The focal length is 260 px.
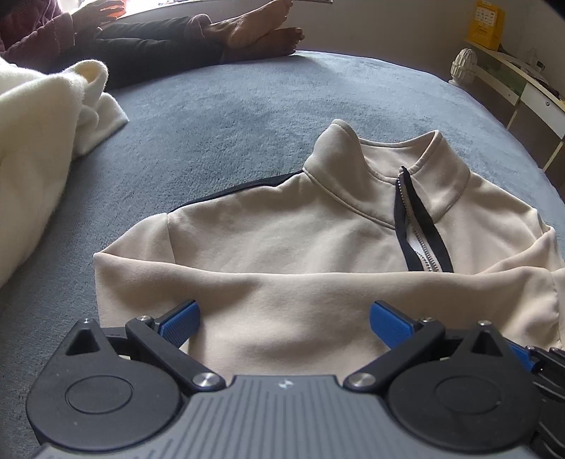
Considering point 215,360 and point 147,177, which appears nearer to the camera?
point 215,360

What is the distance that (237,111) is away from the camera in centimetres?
30.6

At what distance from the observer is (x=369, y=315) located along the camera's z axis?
0.498ft

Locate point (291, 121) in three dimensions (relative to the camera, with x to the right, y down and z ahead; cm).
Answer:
(0.8, -14.5, 29.4)

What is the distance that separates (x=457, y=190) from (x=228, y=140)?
0.246 m

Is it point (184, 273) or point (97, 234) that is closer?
point (184, 273)

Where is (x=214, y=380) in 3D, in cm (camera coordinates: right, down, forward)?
(-1.9, 3.6, 6.1)

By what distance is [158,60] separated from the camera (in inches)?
15.94

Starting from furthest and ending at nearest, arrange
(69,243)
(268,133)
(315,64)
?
1. (315,64)
2. (268,133)
3. (69,243)

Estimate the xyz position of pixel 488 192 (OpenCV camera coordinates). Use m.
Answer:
(0.226, -0.056, 0.223)

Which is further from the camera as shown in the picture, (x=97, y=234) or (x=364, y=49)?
(x=364, y=49)

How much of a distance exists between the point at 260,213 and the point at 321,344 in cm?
10.7

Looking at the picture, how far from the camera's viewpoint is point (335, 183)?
0.205 metres

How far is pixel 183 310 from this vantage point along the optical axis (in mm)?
122

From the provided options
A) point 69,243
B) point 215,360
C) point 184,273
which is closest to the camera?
point 215,360

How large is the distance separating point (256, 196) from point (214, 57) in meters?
0.474

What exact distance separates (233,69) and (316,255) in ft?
1.417

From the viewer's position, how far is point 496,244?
0.660ft

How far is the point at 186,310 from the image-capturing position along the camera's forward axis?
0.412ft

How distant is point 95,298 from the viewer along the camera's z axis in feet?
0.513

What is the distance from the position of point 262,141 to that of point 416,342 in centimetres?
24.6

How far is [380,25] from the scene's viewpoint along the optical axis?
2.878 feet

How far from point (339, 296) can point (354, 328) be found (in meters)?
0.022
